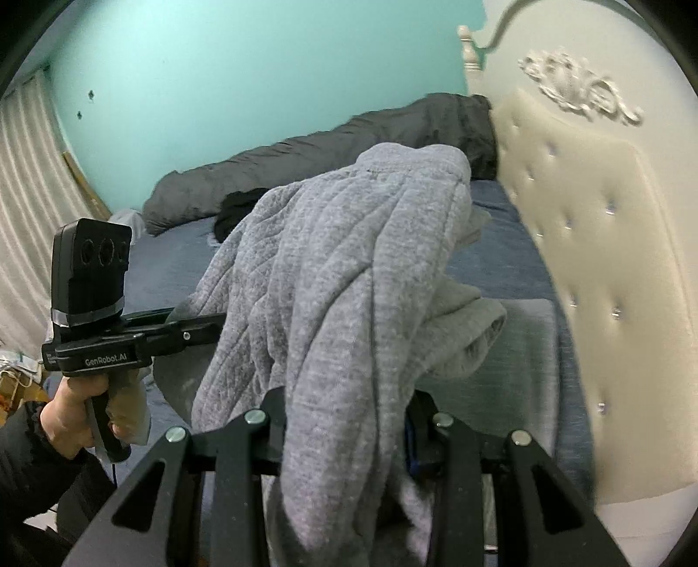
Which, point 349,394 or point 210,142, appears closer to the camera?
point 349,394

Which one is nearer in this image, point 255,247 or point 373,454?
point 373,454

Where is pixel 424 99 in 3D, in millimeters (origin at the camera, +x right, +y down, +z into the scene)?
(272, -712, 731)

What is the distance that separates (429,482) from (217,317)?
132 millimetres

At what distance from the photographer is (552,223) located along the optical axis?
0.405 meters

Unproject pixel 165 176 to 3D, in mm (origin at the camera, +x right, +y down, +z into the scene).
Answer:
(-1076, -723, 1180)

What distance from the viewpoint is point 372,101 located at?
0.896 meters

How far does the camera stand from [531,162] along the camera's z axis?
0.436m

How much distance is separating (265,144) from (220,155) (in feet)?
0.969

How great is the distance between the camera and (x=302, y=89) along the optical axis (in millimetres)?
888

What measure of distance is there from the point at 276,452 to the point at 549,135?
0.585 metres

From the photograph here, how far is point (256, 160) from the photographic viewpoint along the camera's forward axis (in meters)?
1.033

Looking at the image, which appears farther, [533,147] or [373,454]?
[533,147]

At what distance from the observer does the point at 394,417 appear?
0.234 feet

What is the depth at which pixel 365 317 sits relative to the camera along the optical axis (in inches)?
2.94

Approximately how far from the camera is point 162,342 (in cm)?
12.4

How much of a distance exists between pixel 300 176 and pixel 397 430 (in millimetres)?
1012

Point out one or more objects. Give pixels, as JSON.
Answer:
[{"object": "headboard", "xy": [611, 244]}]
